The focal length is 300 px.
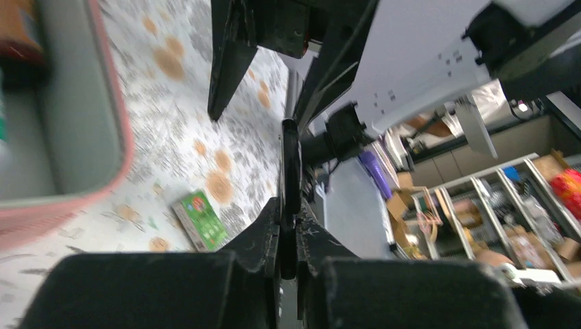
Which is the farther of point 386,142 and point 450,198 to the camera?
point 450,198

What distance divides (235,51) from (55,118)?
0.14 meters

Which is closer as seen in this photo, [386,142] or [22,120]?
[22,120]

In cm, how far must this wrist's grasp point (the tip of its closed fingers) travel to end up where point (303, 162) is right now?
43.9

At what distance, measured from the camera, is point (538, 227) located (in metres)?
3.42

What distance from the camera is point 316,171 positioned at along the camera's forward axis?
60.9 centimetres

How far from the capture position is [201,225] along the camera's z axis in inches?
11.61

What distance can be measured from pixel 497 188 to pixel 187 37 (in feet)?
15.80

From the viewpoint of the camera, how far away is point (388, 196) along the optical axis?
3.606 feet

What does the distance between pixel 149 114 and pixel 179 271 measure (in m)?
0.33

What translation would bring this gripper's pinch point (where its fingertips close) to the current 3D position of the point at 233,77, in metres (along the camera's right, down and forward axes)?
(-0.040, -0.085, 0.065)

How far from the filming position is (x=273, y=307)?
0.07m

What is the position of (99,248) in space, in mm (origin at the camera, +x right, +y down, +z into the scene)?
(-147, 62, 223)

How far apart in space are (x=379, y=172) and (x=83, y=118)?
956 mm

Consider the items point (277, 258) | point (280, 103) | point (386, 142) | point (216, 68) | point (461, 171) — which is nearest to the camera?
point (277, 258)

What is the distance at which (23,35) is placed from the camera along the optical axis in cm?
18.9

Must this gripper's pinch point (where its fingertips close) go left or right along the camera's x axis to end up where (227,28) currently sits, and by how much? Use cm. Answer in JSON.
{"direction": "left", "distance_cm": 3.9}

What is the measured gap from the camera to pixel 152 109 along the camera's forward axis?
324mm

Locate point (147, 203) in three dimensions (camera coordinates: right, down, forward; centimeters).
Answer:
(-13.5, 3.4, 27.4)

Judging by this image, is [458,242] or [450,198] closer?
[458,242]

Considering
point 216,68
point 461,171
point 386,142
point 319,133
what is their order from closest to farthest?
point 216,68, point 319,133, point 386,142, point 461,171

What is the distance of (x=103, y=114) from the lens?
0.605 ft

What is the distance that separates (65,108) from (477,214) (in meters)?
4.79

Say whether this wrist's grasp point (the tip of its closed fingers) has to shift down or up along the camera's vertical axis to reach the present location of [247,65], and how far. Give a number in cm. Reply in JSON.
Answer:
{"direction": "up", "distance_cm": 9.8}

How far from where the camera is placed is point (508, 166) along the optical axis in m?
4.03

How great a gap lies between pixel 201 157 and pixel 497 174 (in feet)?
15.79

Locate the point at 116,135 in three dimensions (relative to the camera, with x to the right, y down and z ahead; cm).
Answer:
(-10.9, -2.0, 18.1)
